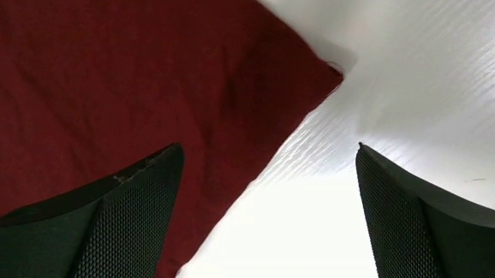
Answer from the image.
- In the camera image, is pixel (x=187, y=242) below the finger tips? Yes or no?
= Yes
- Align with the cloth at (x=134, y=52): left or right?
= left
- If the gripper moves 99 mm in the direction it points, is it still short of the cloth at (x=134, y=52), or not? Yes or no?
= No
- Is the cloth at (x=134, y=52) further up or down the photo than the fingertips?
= Up
